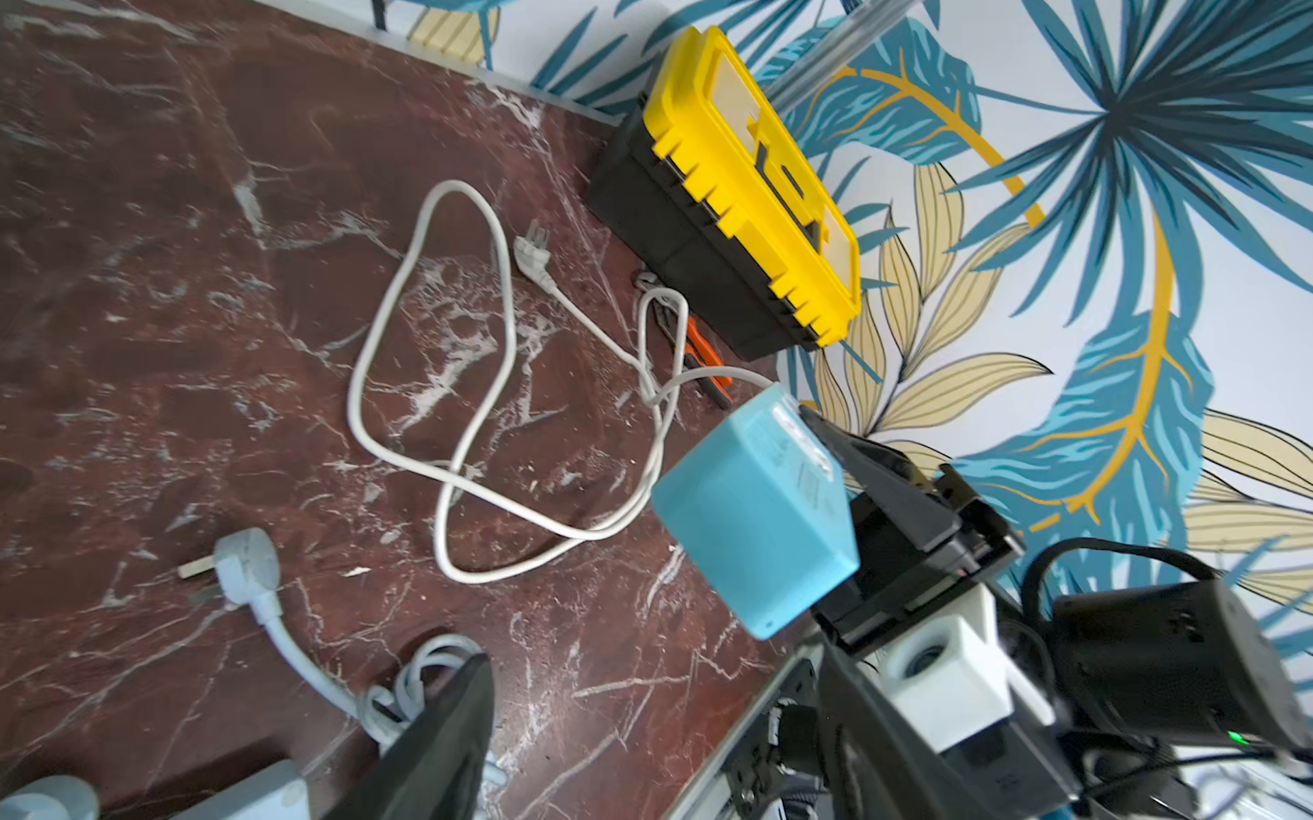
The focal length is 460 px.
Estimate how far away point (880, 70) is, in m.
0.646
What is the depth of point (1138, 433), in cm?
52.9
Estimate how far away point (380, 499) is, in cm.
32.8
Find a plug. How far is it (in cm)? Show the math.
Pixel: (243, 551)
Edges: (236, 533), (265, 623)
Size in the image = √((265 − 236)² + (623 − 533)²) = 95 px
Actual size ≈ 5.0 cm
Distance from the camera = focal length × actual size / size in the image = 460 × 5.0 / 95 = 24.2 cm
